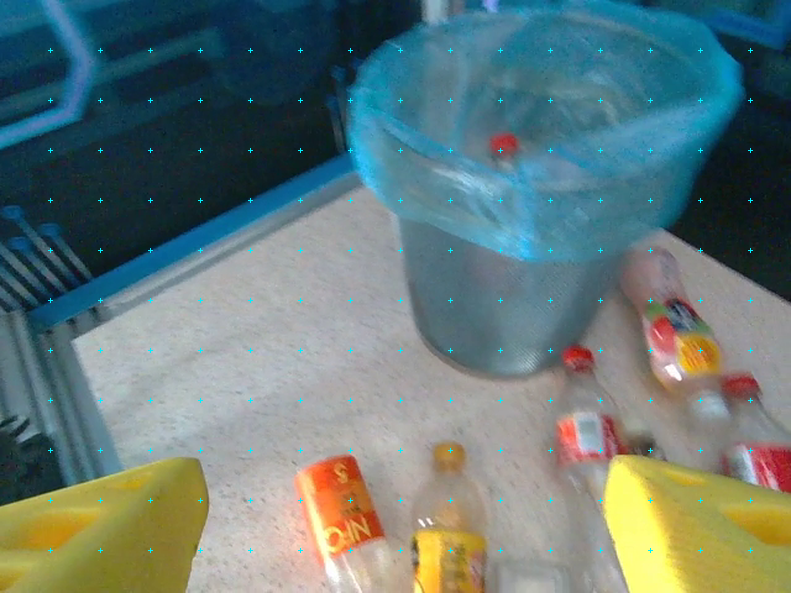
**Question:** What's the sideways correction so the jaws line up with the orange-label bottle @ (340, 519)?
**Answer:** left: 4.9cm

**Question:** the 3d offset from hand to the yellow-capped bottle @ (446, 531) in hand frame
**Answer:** right: 3.7cm, down: 25.8cm, forward: 19.2cm

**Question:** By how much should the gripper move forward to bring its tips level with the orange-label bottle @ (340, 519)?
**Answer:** 20.5cm

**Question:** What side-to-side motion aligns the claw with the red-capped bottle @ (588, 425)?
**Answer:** right: 16.7cm

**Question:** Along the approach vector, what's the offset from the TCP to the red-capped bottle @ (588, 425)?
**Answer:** 26.7cm

